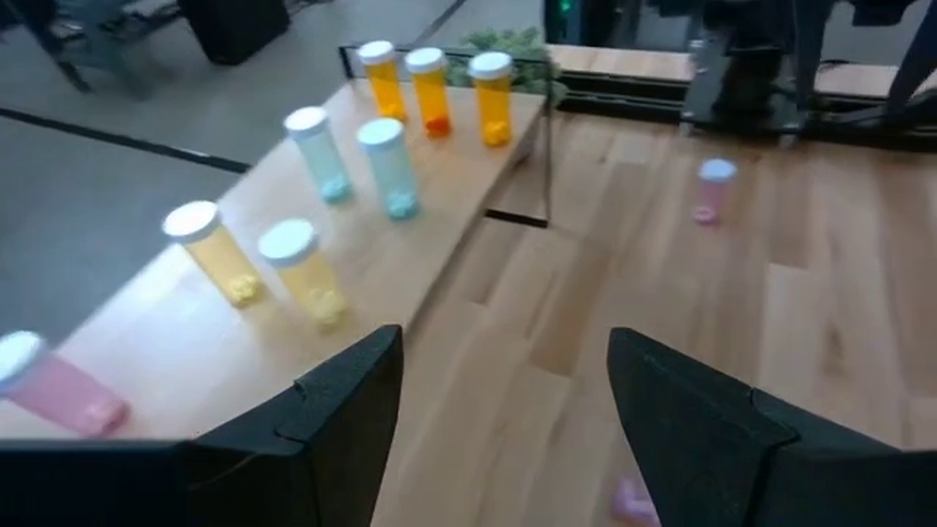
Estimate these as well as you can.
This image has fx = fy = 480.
If the camera were pointing due south, would the white cap located at [287, 243] be west or east of the pink bottle located at [50, 388]?
Options: east | west
Answer: west
If this image were mirrored top-to-bottom, would the white cap located at [287, 243] then be to the left or right of the pink bottle located at [50, 388]?
Options: left | right
Answer: right
